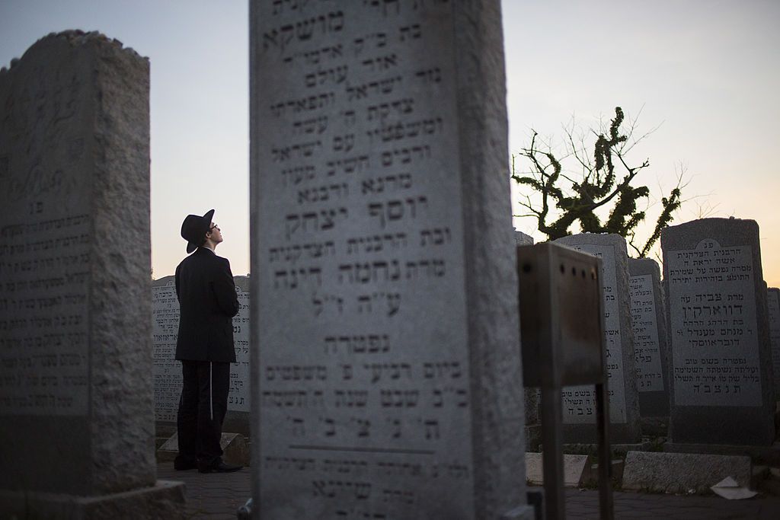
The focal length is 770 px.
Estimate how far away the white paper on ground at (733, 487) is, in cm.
578.1
